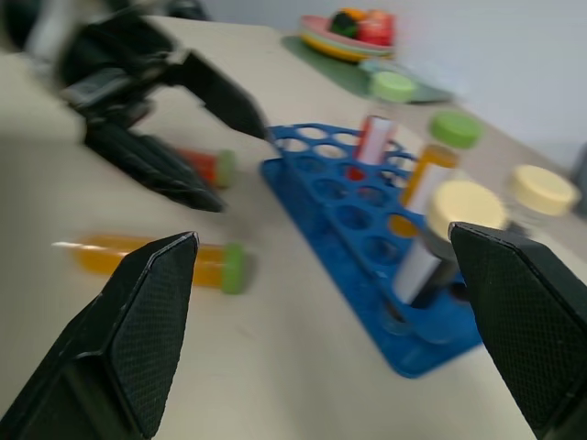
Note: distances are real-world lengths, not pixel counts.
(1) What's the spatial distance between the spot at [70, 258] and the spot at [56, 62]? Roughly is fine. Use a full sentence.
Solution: The 3D distance between the spot at [70, 258] and the spot at [56, 62] comes to 12 cm.
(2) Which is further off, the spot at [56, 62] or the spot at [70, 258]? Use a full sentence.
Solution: Between the spot at [56, 62] and the spot at [70, 258], the one lying at greater depth is the spot at [70, 258].
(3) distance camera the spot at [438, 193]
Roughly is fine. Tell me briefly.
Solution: The depth of the spot at [438, 193] is 17 cm.
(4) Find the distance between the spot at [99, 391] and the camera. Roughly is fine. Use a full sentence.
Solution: The image puts the spot at [99, 391] at a depth of 6 cm.
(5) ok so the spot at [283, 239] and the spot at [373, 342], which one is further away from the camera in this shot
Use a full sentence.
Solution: Comparing the spot at [373, 342] and the spot at [283, 239], the more distant object is the spot at [283, 239].
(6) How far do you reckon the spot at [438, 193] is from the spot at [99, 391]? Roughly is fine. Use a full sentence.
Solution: The direct distance between the spot at [438, 193] and the spot at [99, 391] works out to 15 cm.
